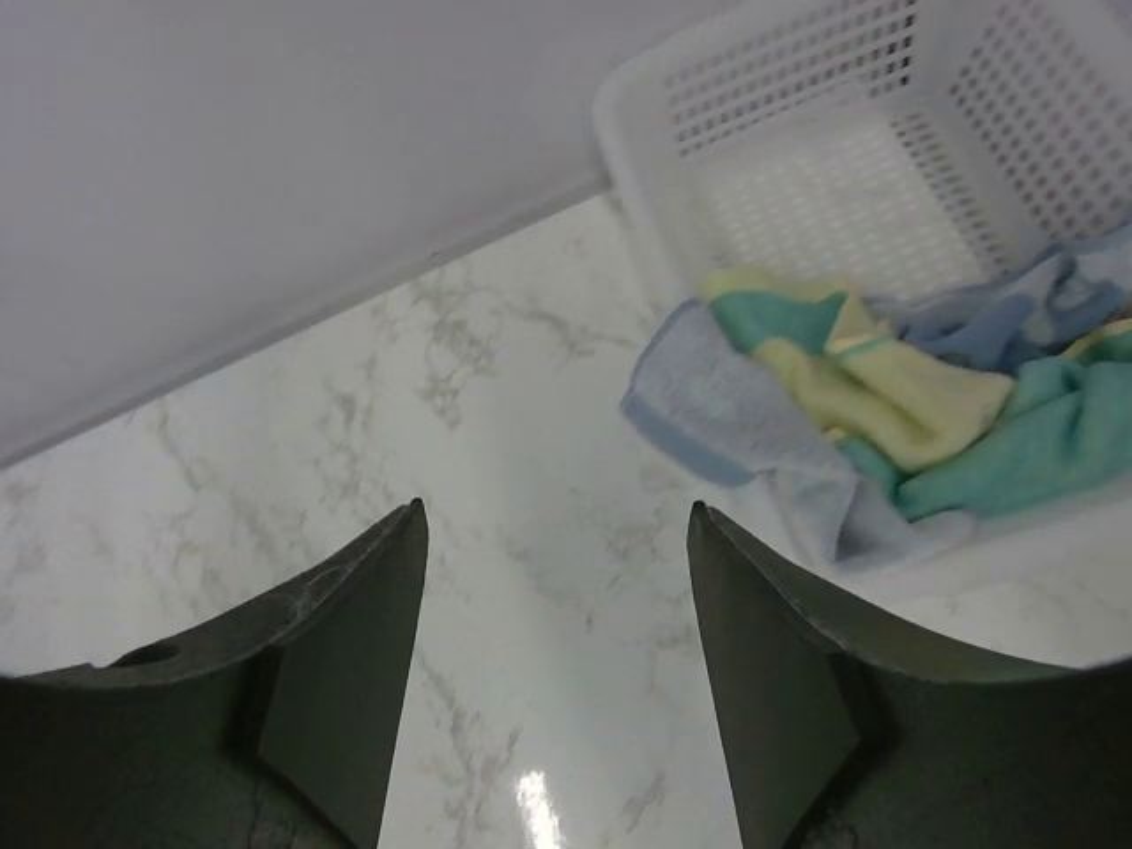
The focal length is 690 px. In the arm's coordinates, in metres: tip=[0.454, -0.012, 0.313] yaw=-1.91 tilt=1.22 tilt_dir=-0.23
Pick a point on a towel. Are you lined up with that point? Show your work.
Towel: pixel (701, 402)
Going straight down, the gripper lands at: (694, 616)
Gap right in the image ~ 0.021 m
Gap up in the image ~ 0.092 m
Image right, in the arm's axes = (cos(yaw), sin(yaw)) = (cos(-1.91), sin(-1.91)) = (-0.333, -0.943)
Image up, in the arm's axes = (-sin(yaw), cos(yaw)) = (0.943, -0.333)
Move = gap right * image right + gap up * image up = 0.021 * (-0.333, -0.943) + 0.092 * (0.943, -0.333) = (0.080, -0.050) m
Target = tip + move = (0.454, -0.012) + (0.080, -0.050) = (0.534, -0.062) m
Length of the move = sqrt(0.080**2 + (-0.050)**2) = 0.094 m
Lined up (within 0.02 m)? 0.094 >= 0.02, so no
